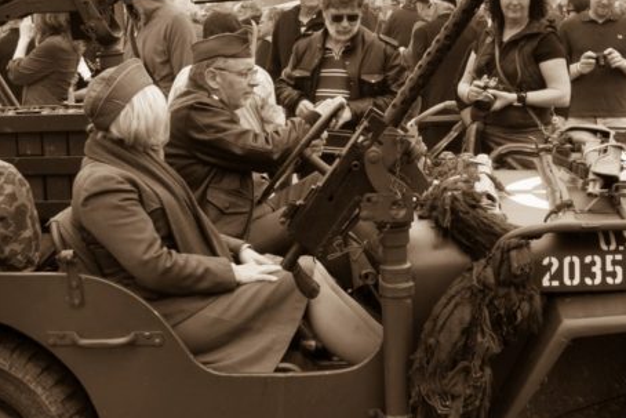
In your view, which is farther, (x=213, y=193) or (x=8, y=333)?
(x=213, y=193)

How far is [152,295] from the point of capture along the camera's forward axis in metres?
3.90

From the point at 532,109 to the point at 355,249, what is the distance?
201 centimetres

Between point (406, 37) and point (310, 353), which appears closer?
point (310, 353)

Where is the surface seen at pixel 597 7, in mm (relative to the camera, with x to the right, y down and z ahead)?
(1864, -1321, 7585)

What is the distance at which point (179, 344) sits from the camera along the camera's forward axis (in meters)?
3.72

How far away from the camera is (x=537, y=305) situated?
3551 mm

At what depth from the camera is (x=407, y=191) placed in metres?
3.54

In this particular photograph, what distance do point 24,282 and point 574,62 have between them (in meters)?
4.76

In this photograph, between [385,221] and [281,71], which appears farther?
[281,71]

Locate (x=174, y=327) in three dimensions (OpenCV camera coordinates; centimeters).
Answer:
(-46, 40, 387)

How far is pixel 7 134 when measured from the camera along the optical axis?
5313mm

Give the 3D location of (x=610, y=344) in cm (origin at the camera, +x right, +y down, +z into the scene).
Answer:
(98, 44, 384)

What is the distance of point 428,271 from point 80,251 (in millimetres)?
1182

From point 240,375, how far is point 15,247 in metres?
0.92

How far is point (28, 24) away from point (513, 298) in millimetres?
6905

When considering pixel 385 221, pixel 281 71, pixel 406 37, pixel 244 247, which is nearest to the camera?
pixel 385 221

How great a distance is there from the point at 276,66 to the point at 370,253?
3.93 m

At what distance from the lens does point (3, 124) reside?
526 centimetres

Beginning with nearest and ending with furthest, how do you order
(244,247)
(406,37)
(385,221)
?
(385,221) < (244,247) < (406,37)

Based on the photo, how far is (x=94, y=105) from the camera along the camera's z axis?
154 inches

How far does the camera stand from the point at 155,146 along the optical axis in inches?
158

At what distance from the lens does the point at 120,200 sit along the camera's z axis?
3.79m
